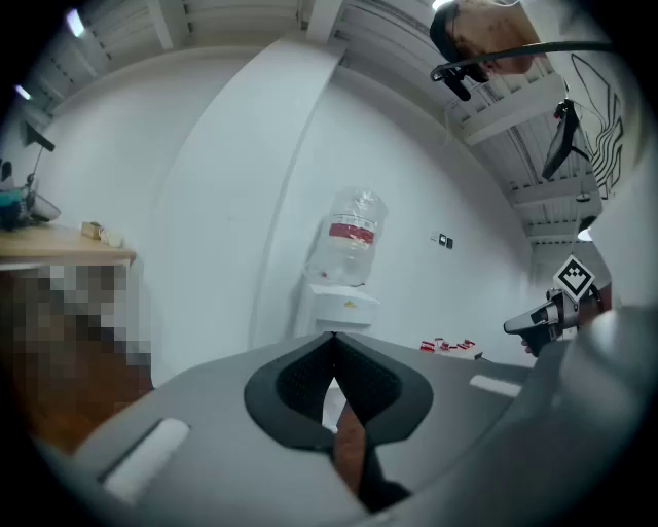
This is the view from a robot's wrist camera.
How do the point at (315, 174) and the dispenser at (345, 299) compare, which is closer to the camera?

The dispenser at (345, 299).

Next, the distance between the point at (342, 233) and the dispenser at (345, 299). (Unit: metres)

Approximately 0.266 metres.

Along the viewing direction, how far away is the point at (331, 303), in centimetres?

Approximately 56.6 centimetres.

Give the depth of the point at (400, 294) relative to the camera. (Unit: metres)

Approximately 1.042 metres.

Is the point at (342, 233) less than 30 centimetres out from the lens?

No.

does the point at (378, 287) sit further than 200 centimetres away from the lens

No.

